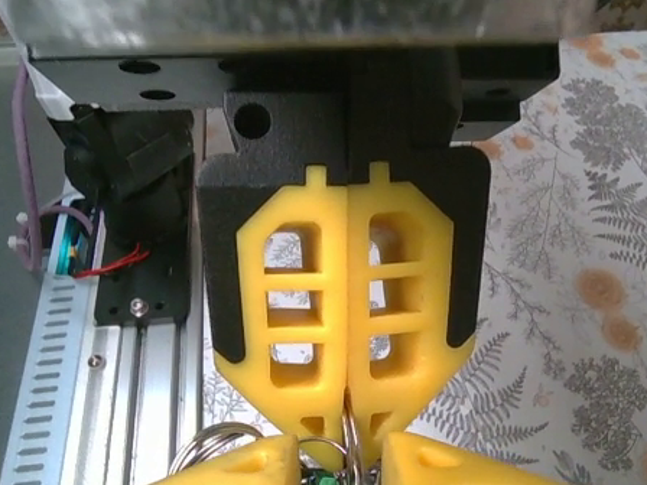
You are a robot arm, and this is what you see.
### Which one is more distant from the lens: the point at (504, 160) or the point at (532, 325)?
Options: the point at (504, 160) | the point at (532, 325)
the point at (504, 160)

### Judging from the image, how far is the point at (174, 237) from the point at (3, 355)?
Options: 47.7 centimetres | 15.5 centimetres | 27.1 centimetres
15.5 centimetres

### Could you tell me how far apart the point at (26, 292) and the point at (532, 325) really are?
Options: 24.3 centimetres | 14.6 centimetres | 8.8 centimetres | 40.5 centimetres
40.5 centimetres

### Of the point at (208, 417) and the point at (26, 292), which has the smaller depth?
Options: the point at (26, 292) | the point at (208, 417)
the point at (208, 417)

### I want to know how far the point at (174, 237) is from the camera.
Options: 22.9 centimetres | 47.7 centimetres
47.7 centimetres

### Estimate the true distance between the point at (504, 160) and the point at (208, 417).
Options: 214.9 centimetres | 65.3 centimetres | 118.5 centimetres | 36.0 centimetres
36.0 centimetres

